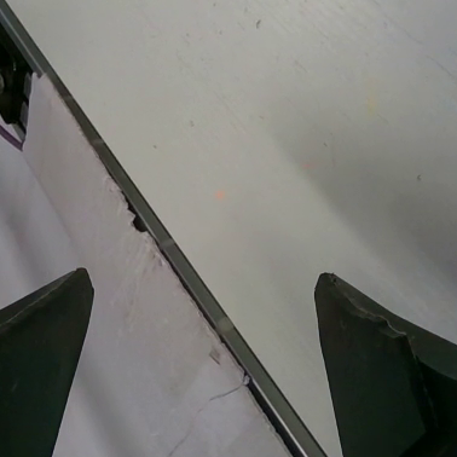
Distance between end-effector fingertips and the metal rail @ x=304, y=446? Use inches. Approx. 5.5 inches
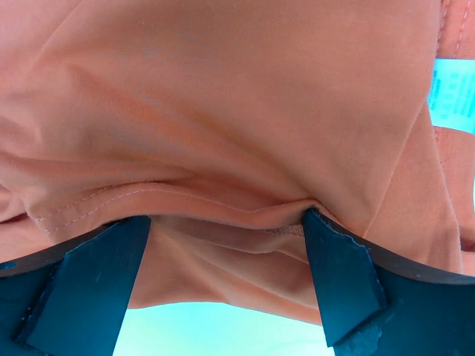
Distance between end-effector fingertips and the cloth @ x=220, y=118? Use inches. Approx. 2.1 inches
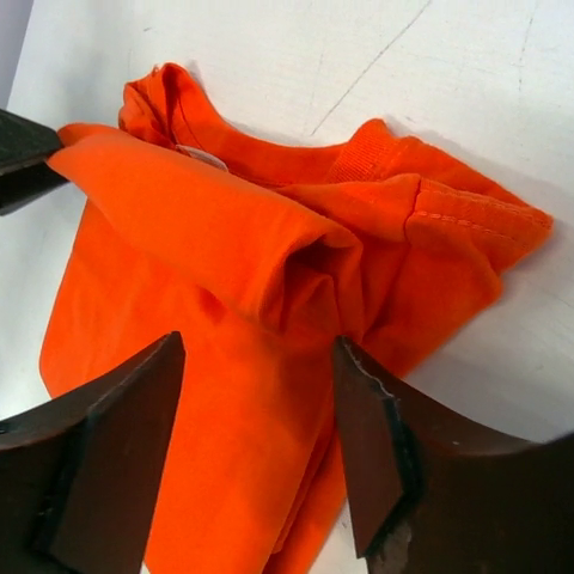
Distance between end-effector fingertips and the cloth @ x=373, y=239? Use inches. Approx. 2.0 inches
